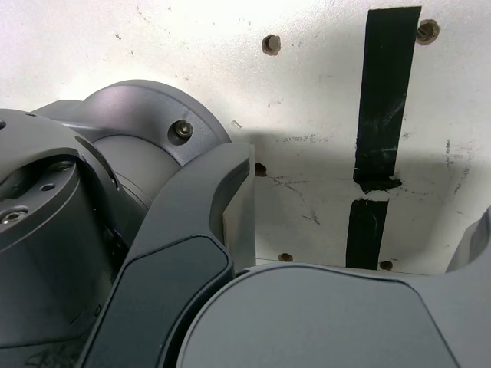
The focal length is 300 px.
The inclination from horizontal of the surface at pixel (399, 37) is 0 deg.
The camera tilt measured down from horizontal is 55 deg.
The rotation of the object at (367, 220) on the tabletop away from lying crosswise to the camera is 84 deg.
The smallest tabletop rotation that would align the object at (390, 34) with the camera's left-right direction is 81 deg.
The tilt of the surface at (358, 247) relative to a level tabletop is 1 deg.
